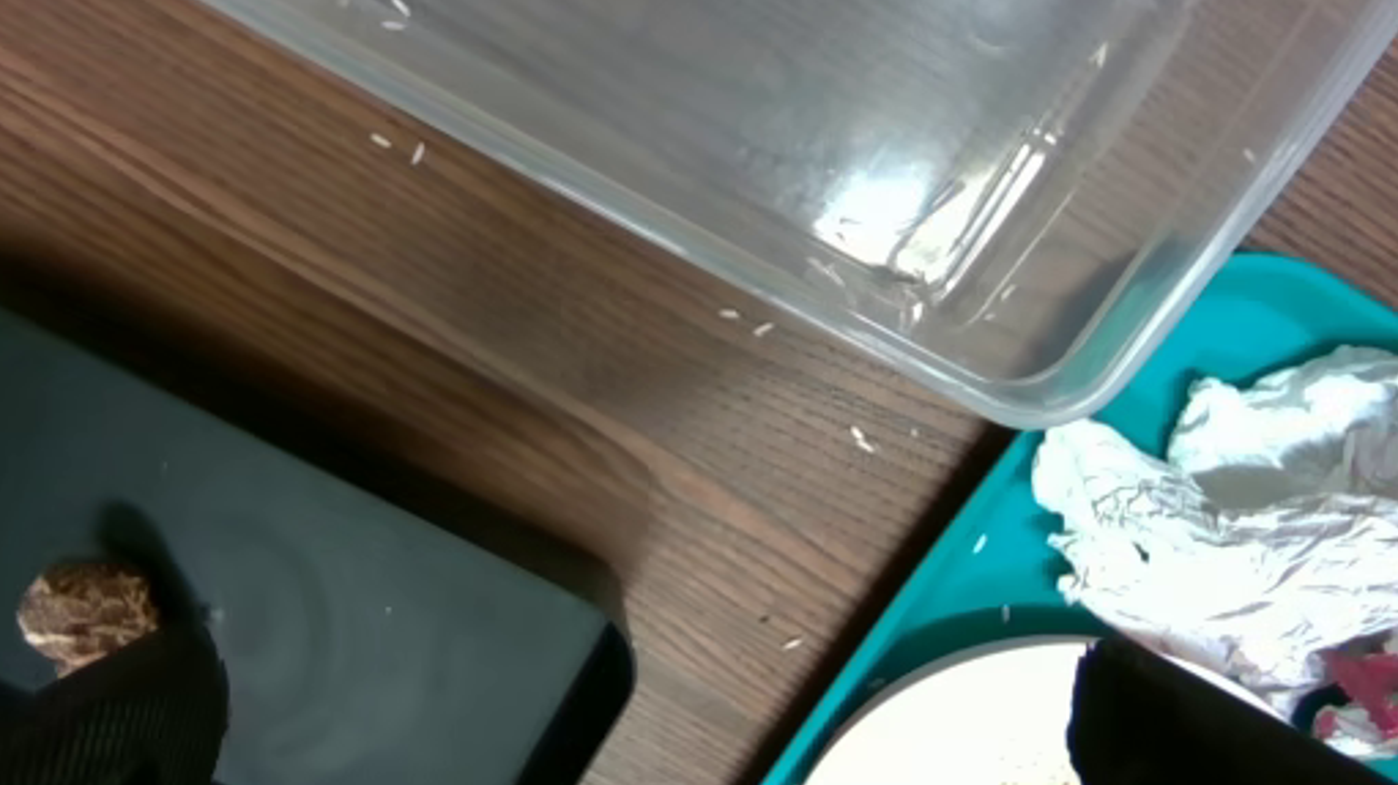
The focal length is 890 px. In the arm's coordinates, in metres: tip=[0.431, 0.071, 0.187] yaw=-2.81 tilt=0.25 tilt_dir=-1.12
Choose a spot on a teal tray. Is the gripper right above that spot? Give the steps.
Teal tray: at (1278, 313)
Where the gripper would land: (665, 338)
Error right in the picture ≈ 0.184 m
Error up in the picture ≈ 0.013 m
Picture right, in the arm's axes = (cos(yaw), sin(yaw)) = (cos(-2.81), sin(-2.81)) = (-0.946, -0.326)
Picture up, in the arm's axes = (-sin(yaw), cos(yaw)) = (0.326, -0.946)
Move = error right × picture right + error up × picture up = 0.184 × (-0.946, -0.326) + 0.013 × (0.326, -0.946) = (-0.170, -0.072) m
Target = tip + move = (0.431, 0.071) + (-0.170, -0.072) = (0.261, -0.001) m
Distance to move = √((-0.170)² + (-0.072)²) = 0.185 m
Lined up (within 0.02 m)? 0.185 ≥ 0.02, so no
